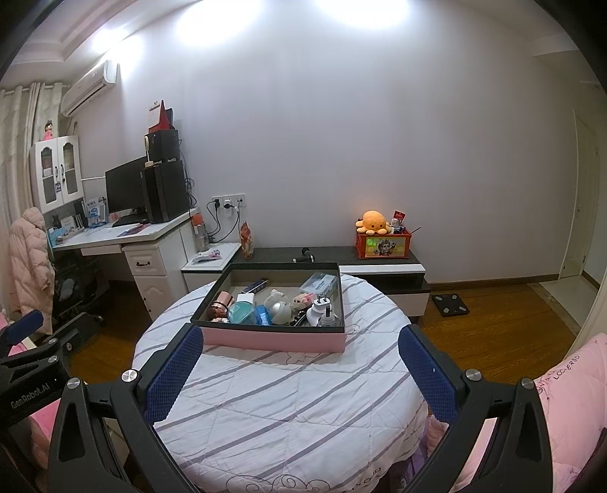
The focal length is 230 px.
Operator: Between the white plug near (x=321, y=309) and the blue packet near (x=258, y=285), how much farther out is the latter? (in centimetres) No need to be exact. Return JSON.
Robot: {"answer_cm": 15}
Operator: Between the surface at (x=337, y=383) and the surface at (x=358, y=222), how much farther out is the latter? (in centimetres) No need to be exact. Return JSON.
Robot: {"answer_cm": 108}
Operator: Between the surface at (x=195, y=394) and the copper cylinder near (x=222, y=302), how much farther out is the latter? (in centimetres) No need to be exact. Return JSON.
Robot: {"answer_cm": 17}
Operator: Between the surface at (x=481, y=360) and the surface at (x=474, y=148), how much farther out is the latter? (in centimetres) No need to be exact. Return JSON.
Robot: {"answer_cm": 22}
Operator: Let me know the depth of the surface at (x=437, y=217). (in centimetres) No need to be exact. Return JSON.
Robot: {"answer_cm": 145}
